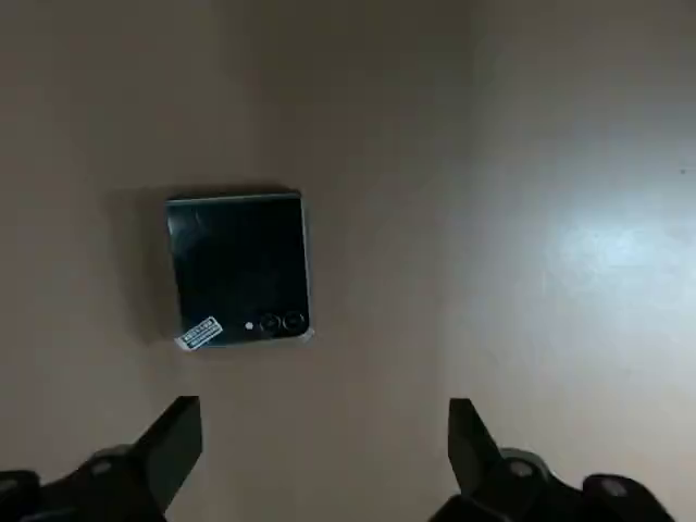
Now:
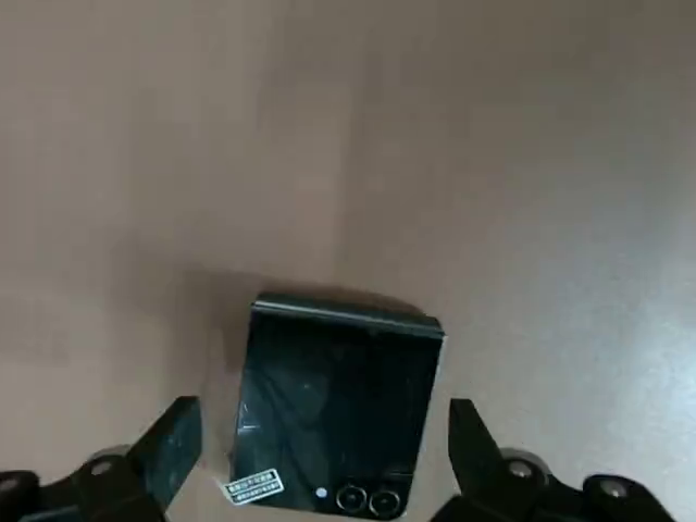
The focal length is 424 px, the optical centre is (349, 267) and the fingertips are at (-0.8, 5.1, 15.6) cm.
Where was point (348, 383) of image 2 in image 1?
[245, 242]
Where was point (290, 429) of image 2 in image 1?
[215, 284]
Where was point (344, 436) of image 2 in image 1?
[253, 281]
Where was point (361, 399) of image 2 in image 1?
[257, 252]
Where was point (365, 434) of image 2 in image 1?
[267, 276]
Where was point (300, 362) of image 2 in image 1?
[209, 234]
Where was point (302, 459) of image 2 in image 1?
[229, 304]
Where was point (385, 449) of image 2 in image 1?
[283, 283]
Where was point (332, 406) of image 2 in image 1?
[239, 261]
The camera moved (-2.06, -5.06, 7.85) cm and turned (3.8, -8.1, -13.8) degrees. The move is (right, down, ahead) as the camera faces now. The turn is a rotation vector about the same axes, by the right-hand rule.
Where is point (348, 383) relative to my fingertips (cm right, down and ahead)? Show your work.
Match in image 1: (245, 242)
Lens distortion: small
Without the rotation = (245, 242) rotated by (-3.8, 8.1, 13.8) degrees = (312, 254)
Disparity in y = 254 - 383 = -129 px
Pixels from centre = 254 - 267 = -13 px
Depth = (focal length * move down - pixels from centre * move ahead) / disparity = (424 * (-5.06) - (-13) * 7.85) / (-129) = (-2145.44 - (-102.05)) / (-129) = -2043.39 / (-129) = 15.8 cm
Right of the camera = (x - centre x) * depth / focal length = (348 - 349) * 15.8 / 424 = 0.0 cm
Down from the camera = (y - centre y) * depth / focal length = (383 - 267) * 15.8 / 424 = 4.3 cm
From the fingertips = (right, down, depth) - fingertips = (0.0, 4.3, 15.8) - (-0.8, 5.1, 15.6) = (0.8, -0.8, 0.2) cm
Would the fingertips close on that exact spot? yes
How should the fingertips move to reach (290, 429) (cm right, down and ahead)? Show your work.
Match in image 1: (215, 284)
Lens distortion: small
Without the rotation = (215, 284) rotated by (-3.8, 8.1, 13.8) degrees = (274, 287)
Disparity in y = 287 - 429 = -142 px
Pixels from centre = 287 - 267 = 20 px
Depth = (focal length * move down - pixels from centre * move ahead) / disparity = (424 * (-5.06) - 20 * 7.85) / (-142) = (-2145.44 - 157) / (-142) = -2302.44 / (-142) = 16.2 cm
Right of the camera = (x - centre x) * depth / focal length = (290 - 349) * 16.2 / 424 = -2.3 cm
Down from the camera = (y - centre y) * depth / focal length = (429 - 267) * 16.2 / 424 = 6.2 cm
From the fingertips = (right, down, depth) - fingertips = (-2.3, 6.2, 16.2) - (-0.8, 5.1, 15.6) = (-1.5, 1.1, 0.6) cm
Would the fingertips close on that exact spot? maybe
